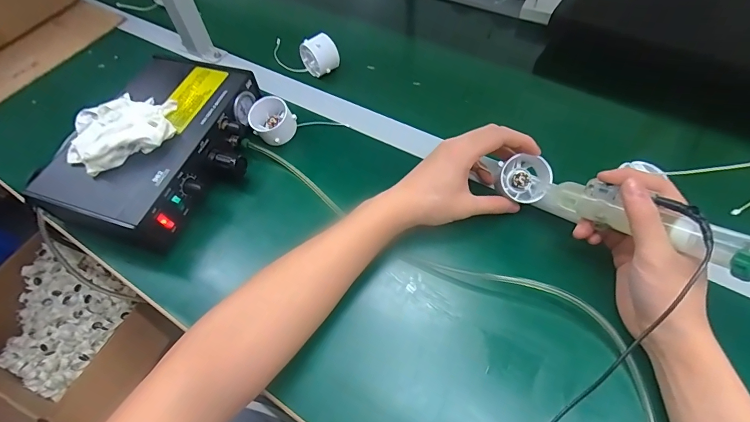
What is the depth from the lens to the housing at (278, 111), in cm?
49.7
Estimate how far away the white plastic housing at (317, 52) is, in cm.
57.1
